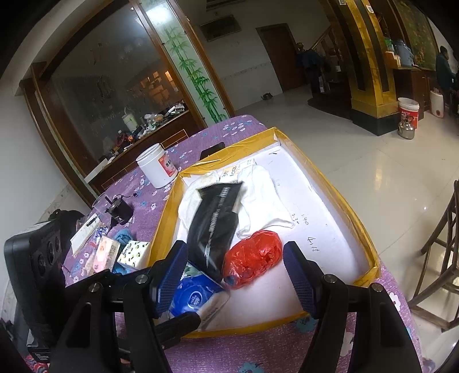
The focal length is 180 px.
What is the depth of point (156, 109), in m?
1.21
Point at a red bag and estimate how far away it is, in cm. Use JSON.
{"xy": [252, 258], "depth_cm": 15.0}
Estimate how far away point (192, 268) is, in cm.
18.1
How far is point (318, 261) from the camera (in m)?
0.15
